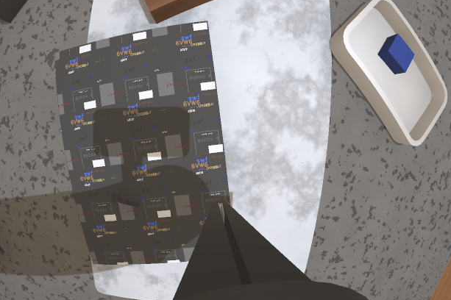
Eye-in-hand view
The alignment correction needed for the book at x=143, y=141 in the gripper's own frame is 6.1 centimeters left and 3.4 centimeters up.
The fingertips would come level with the book at x=143, y=141 after a forward move of 7.1 centimeters.
Measured from the fingertips, the tray at x=403, y=90 is 24.9 centimeters away.
The approach depth from the fingertips to the block at x=396, y=54 is about 6.7 centimeters.
In the gripper's frame, pixel x=58, y=245 sits relative to its pointing line, up or down, at 8.9 centimeters down.
You point straight at the block at x=396, y=54 after moving 18.7 centimeters right and 12.5 centimeters up.
